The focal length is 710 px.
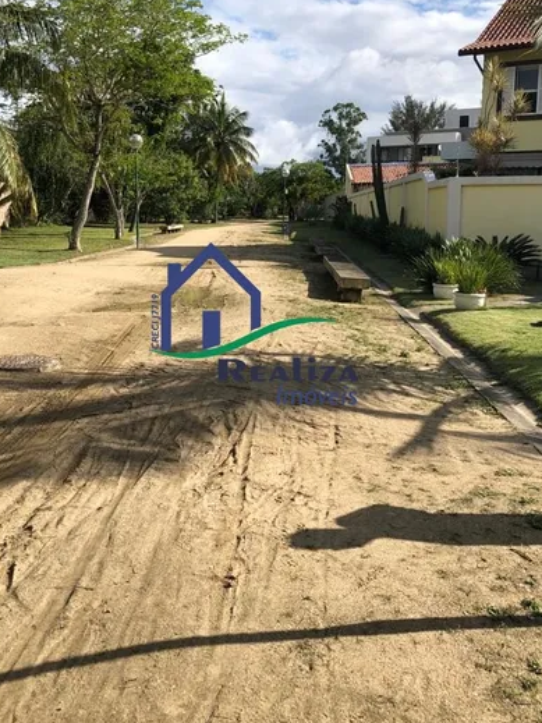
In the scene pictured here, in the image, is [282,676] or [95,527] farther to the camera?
[95,527]

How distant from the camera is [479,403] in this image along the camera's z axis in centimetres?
634

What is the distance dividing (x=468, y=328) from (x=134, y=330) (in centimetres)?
433

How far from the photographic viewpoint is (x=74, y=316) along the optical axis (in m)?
9.68

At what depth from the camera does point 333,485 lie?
14.5 feet

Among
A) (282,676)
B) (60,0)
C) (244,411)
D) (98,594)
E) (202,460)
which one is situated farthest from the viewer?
(60,0)

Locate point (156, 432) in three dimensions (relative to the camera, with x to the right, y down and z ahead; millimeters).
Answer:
(-832, 514, 5182)

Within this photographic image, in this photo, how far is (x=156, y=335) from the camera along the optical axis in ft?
28.4

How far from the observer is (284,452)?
4972 mm

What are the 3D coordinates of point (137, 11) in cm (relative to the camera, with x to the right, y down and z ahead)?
(-371, -969, 1916)

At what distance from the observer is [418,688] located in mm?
2644

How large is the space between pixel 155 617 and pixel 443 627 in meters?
1.20

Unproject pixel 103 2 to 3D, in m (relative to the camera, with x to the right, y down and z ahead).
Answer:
(-4.49, -9.66, 18.55)

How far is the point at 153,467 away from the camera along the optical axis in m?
4.58

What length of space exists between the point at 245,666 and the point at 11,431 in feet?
10.0

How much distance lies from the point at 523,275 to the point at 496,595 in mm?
12589

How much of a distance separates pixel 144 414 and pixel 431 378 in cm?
307

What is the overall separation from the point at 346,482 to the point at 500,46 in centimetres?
1925

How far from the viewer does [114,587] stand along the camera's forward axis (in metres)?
3.24

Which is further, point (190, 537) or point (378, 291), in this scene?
point (378, 291)

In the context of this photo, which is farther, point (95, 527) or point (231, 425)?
point (231, 425)

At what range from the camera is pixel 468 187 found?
15.4 meters

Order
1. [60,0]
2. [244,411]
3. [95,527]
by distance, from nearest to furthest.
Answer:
[95,527] < [244,411] < [60,0]
